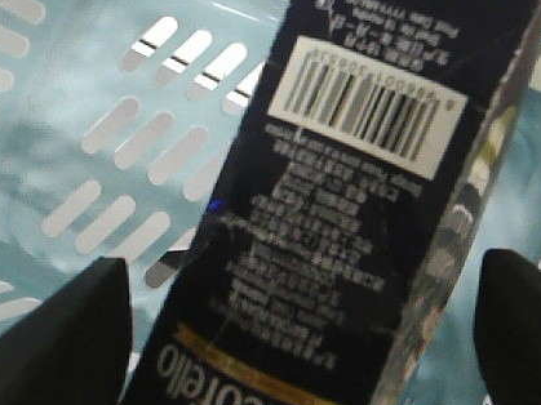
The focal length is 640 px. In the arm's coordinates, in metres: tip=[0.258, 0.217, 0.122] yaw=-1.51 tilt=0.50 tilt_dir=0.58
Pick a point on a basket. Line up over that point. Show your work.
Basket: at (87, 1)
Going straight down, the gripper lands at: (300, 300)
Offset right in the picture ≈ -0.140 m
Offset up in the picture ≈ 0.105 m
Picture right, in the arm's axes = (cos(yaw), sin(yaw)) = (cos(-1.51), sin(-1.51)) = (0.061, -0.998)
Picture up, in the arm's axes = (-sin(yaw), cos(yaw)) = (0.998, 0.061)
Move = offset right × picture right + offset up × picture up = -0.140 × (0.061, -0.998) + 0.105 × (0.998, 0.061) = (0.096, 0.146) m
New position = tip + move = (0.258, 0.217) + (0.096, 0.146) = (0.354, 0.363) m
Distance to move = √(0.096² + 0.146²) = 0.175 m
Lined up already (within 0.02 m)? 0.175 ≥ 0.02, so no
